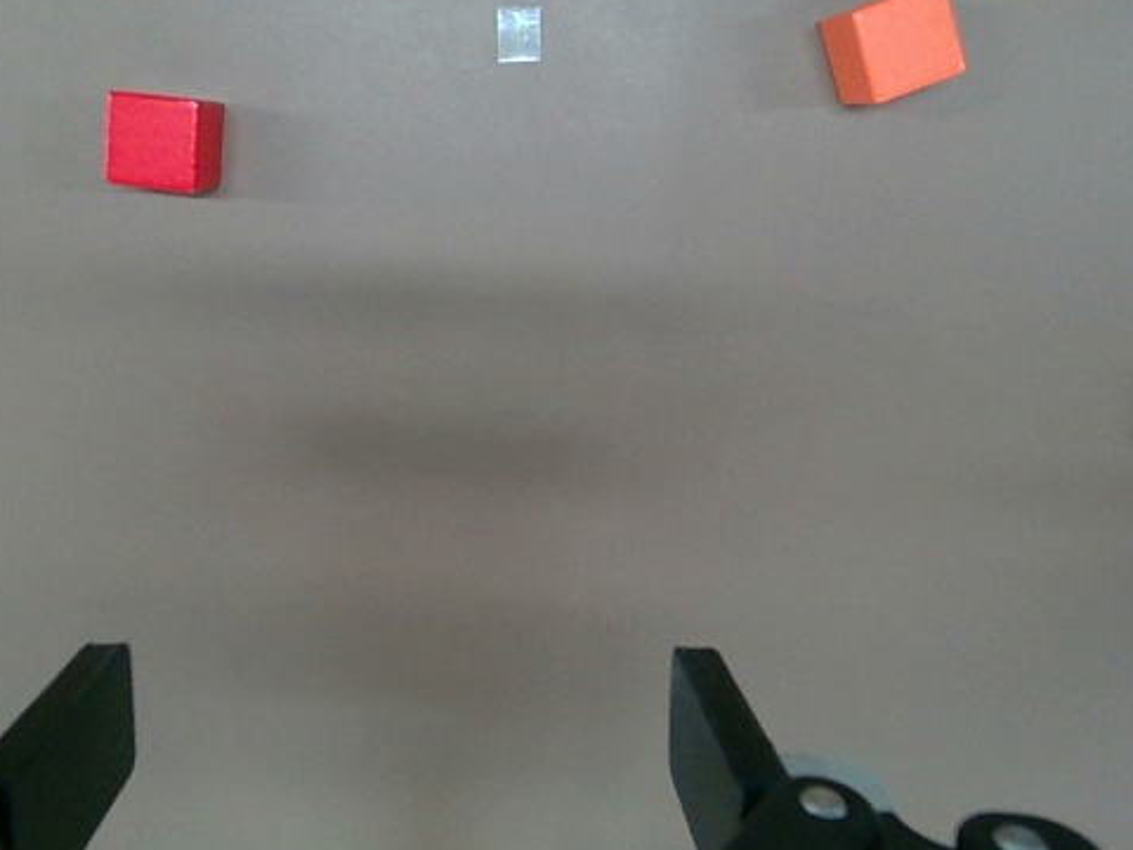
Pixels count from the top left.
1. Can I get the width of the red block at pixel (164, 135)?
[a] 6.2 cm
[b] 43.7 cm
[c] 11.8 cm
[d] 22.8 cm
[a] 6.2 cm
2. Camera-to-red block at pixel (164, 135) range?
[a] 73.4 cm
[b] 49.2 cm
[b] 49.2 cm
